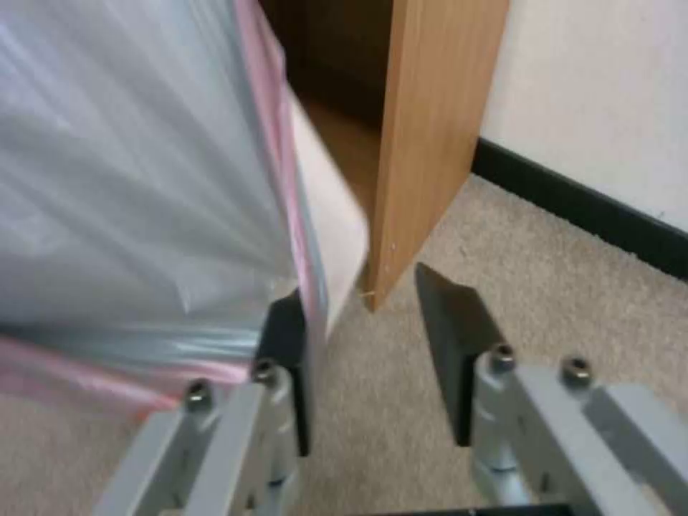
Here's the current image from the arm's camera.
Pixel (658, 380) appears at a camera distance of 16.2 inches.
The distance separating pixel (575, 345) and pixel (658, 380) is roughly 3.6 inches.
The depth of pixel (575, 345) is 17.2 inches.
